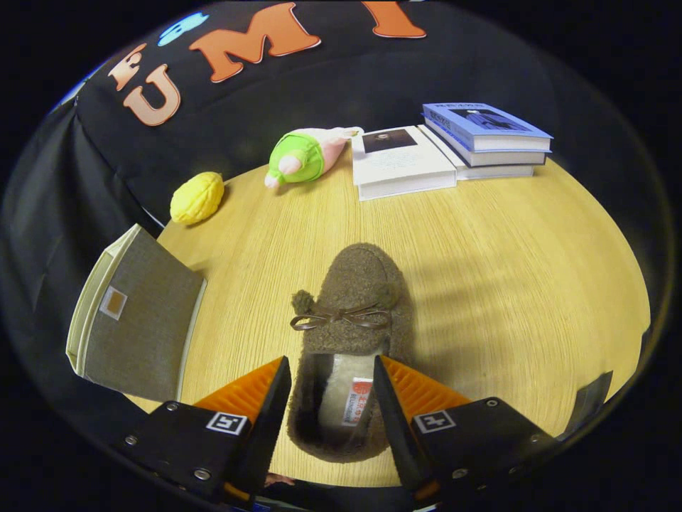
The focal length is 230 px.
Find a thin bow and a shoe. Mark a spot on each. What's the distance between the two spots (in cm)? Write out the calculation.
Thin bow: pixel (322, 315), depth ≈ 16.6 cm
Shoe: pixel (353, 322), depth ≈ 15.6 cm
Offset in the image plane ≈ 2.2 cm
Depth offset = 16.6 - 15.6 = 1.0 cm
Total distance = √(offset in the image plane² + depth offset²) = √(2.2² + 1.0²) = 2.4 cm
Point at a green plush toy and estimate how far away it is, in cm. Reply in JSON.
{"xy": [309, 146], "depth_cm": 37.6}
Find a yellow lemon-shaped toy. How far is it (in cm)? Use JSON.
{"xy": [192, 207], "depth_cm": 49.3}
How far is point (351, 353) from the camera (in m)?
0.14
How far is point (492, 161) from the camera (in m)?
0.27
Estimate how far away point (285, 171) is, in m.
0.37
